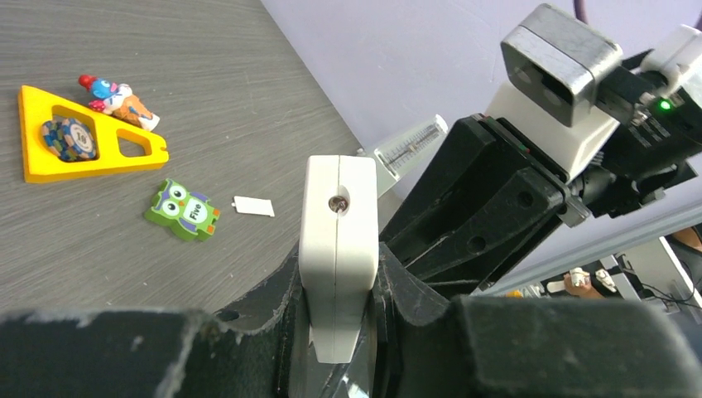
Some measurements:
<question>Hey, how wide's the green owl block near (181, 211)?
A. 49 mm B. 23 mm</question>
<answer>A.</answer>
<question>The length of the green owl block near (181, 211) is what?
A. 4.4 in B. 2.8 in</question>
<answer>B.</answer>
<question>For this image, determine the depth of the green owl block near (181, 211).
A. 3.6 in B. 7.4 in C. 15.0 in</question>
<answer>C.</answer>
